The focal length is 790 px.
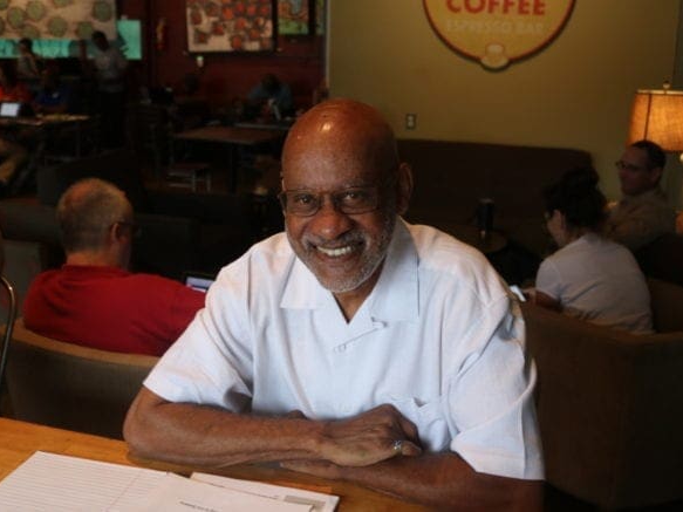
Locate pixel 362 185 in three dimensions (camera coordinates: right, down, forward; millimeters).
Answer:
(32, -107, 1201)

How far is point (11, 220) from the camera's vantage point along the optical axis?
413 centimetres

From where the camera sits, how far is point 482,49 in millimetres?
5306

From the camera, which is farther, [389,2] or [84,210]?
[389,2]

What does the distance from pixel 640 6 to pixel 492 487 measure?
4628 millimetres

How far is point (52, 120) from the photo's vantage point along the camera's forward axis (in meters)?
7.93

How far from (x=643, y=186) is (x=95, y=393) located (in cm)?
280

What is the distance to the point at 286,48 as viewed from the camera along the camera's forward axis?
1001 cm

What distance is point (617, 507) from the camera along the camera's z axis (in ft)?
7.49

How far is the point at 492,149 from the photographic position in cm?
540

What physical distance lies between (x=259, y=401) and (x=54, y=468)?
354mm

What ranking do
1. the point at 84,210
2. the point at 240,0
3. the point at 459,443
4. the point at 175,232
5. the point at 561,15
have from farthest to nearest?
the point at 240,0
the point at 561,15
the point at 175,232
the point at 84,210
the point at 459,443

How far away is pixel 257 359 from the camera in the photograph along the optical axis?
1.34 meters

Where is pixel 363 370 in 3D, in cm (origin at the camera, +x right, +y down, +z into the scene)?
(4, 19, 128)

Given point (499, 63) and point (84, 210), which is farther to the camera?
point (499, 63)

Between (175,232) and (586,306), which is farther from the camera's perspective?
(175,232)

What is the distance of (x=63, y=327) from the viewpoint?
1970 mm

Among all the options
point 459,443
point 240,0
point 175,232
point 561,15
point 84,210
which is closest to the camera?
point 459,443

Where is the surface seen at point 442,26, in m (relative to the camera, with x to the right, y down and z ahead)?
(0.68, -1.55, 5.33)

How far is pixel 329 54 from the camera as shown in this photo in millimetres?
5715

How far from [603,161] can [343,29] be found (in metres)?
2.01

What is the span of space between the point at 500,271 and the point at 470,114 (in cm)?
172

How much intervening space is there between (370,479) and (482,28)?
15.0ft
